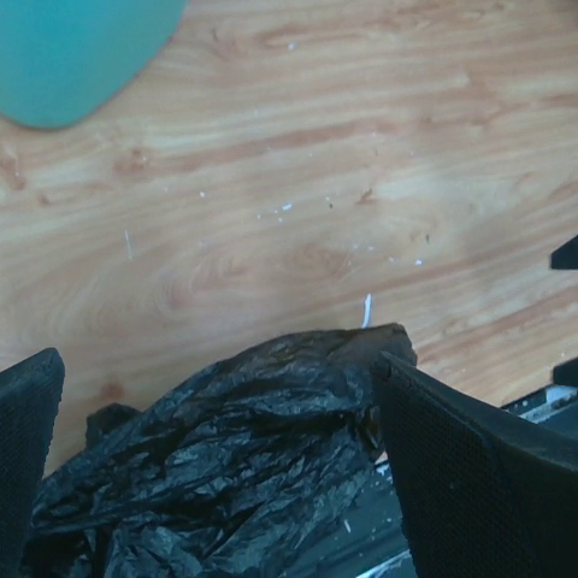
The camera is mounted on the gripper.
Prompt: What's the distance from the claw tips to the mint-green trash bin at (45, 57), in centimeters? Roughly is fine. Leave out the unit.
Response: 32

